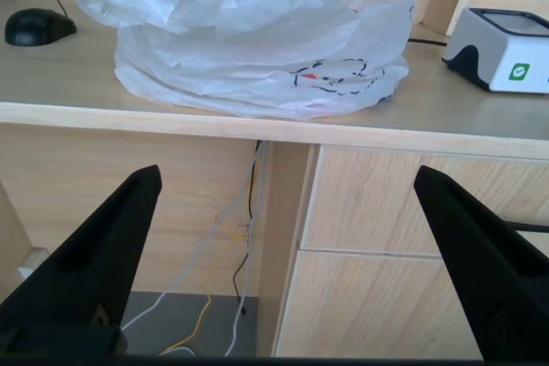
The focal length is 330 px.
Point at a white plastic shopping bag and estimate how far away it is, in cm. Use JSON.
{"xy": [257, 51], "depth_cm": 23.2}
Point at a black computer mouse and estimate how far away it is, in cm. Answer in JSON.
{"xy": [40, 24], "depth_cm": 38.0}
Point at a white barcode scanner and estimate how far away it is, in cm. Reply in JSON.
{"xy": [515, 51], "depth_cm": 33.2}
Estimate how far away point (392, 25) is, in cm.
26.0
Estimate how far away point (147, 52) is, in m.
0.243
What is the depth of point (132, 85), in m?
0.284
